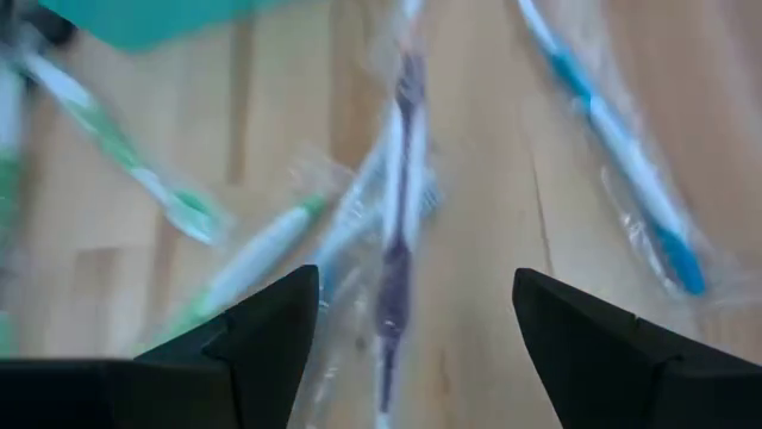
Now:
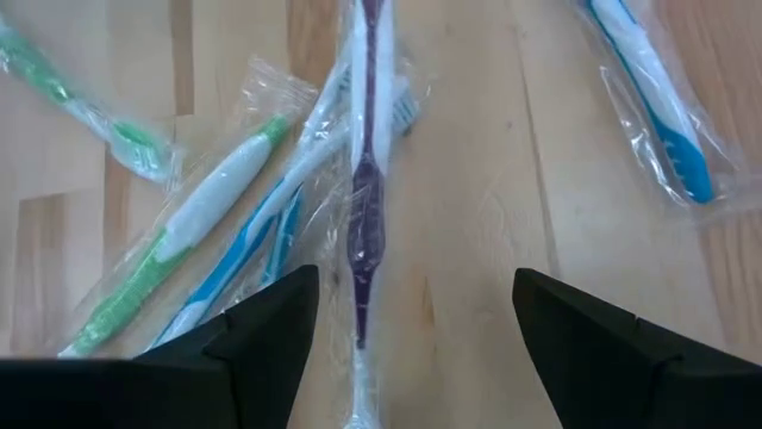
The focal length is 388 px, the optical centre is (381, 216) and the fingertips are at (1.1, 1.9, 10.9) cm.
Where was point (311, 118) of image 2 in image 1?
[347, 197]
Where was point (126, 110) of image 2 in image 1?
[184, 178]
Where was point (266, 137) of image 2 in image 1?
[306, 211]
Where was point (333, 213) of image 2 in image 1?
[364, 285]
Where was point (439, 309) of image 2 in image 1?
[454, 377]
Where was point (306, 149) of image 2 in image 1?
[342, 224]
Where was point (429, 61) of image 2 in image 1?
[453, 157]
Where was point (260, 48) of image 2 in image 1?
[307, 134]
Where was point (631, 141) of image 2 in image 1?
[630, 236]
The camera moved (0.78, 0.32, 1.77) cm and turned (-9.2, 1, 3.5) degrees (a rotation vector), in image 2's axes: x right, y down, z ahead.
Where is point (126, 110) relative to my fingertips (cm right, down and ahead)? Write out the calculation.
Match in image 1: (184, 178)
Lens distortion: small
Corrected for the turn = (184, 178) rotated by (9.2, -1, -3.5) degrees = (166, 126)
Shift in x = 166 - 126 = 40 px
Pixels from centre = 166 - 381 = -215 px
Depth = (focal length * move right - pixels from centre * move ahead) / shift = (388 * 0.78 - (-215) * 1.77) / 40 = (302.64 - (-380.55)) / 40 = 683.19 / 40 = 17.1 cm
Right of the camera: about -11.4 cm
Down from the camera: about -4.7 cm
Offset = (right, down, depth) - fingertips = (-11.4, -4.7, 17.1) - (1.1, 1.9, 10.9) = (-12.5, -6.6, 6.2) cm
Would closing now pinch that exact spot? no
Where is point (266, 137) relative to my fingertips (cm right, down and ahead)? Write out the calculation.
Match in image 1: (306, 211)
Lens distortion: small
Corrected for the turn = (306, 211) rotated by (9.2, -1, -3.5) degrees = (296, 153)
Shift in x = 296 - 266 = 30 px
Pixels from centre = 296 - 381 = -85 px
Depth = (focal length * move right - pixels from centre * move ahead) / shift = (388 * 0.78 - (-85) * 1.77) / 30 = (302.64 - (-150.45)) / 30 = 453.09 / 30 = 15.1 cm
Right of the camera = (x - centre x) * depth / focal length = (266 - 381) * 15.1 / 388 = -4.5 cm
Down from the camera = (y - centre y) * depth / focal length = (137 - 216) * 15.1 / 388 = -3.1 cm
Offset = (right, down, depth) - fingertips = (-4.5, -3.1, 15.1) - (1.1, 1.9, 10.9) = (-5.6, -5.0, 4.2) cm
Would closing now pinch that exact spot? no
